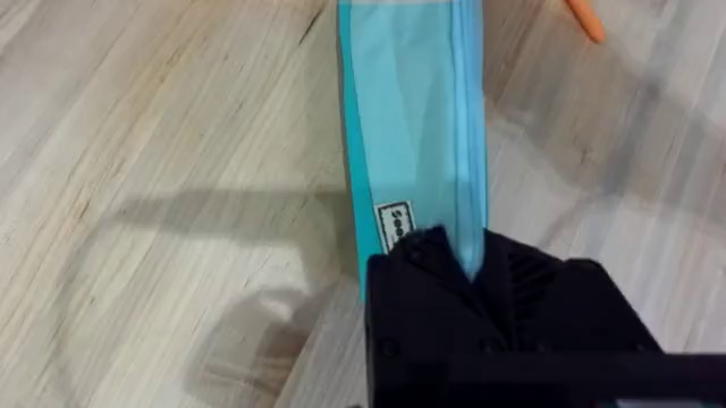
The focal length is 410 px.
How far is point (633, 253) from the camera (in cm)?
29.7
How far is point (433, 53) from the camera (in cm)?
18.5
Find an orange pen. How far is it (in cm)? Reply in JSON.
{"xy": [596, 32], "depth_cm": 30.4}
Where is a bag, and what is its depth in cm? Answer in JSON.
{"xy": [412, 43], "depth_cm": 19.2}
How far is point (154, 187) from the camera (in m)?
0.24
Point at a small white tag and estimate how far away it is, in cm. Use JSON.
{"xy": [394, 213], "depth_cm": 20.2}
